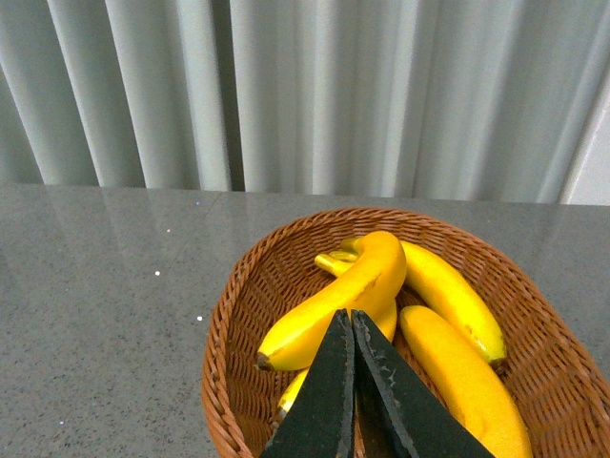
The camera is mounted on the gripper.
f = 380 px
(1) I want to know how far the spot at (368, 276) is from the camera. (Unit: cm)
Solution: About 29.3 centimeters
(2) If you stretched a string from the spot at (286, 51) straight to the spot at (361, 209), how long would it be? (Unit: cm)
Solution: About 29.6 centimeters
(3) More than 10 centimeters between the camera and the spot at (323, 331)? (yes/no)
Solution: Yes
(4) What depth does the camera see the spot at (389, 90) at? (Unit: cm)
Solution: About 57.6 centimeters
